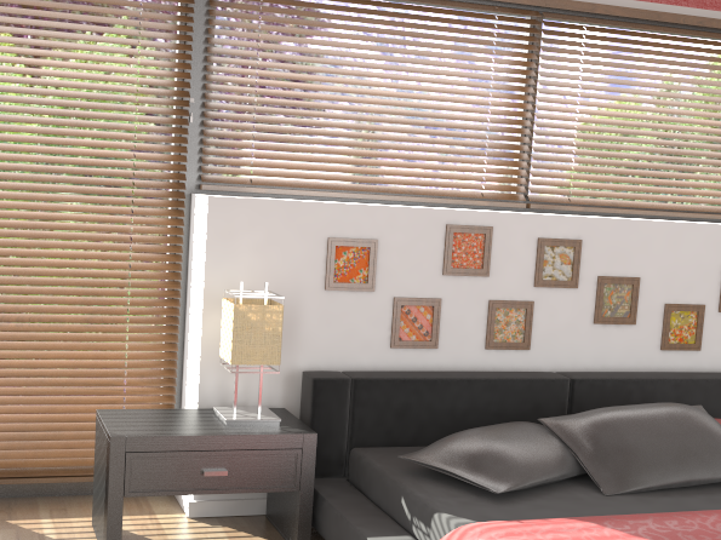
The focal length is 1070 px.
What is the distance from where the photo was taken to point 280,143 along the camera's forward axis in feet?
14.1

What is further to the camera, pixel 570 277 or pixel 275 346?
pixel 570 277

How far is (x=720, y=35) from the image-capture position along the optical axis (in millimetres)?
4909

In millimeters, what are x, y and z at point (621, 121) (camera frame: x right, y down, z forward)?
(1140, -649, 4785)

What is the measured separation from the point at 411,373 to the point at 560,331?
741mm

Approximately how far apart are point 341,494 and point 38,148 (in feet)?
5.52

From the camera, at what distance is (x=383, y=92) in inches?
173

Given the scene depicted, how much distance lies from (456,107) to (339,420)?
1430 mm

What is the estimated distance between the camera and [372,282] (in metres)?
4.14

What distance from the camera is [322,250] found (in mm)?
4059

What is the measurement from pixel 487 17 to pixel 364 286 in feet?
4.18

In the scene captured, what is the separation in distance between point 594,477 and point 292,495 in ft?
3.38

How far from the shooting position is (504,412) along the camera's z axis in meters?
4.18

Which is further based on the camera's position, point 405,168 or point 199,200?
point 405,168

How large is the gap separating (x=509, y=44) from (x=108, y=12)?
1.66 metres

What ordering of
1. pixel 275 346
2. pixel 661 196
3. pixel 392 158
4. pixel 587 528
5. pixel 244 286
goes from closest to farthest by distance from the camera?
pixel 587 528
pixel 275 346
pixel 244 286
pixel 392 158
pixel 661 196

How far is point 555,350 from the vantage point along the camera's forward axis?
14.6 ft

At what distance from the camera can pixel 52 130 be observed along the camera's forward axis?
3.95 metres

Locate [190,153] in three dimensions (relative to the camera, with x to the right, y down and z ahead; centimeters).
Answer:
(-66, -45, 416)

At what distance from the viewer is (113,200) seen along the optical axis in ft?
13.3

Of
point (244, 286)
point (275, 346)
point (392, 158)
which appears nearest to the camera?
point (275, 346)

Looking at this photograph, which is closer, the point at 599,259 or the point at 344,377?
the point at 344,377

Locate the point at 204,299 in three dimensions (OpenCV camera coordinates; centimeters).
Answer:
(-57, 11, 392)
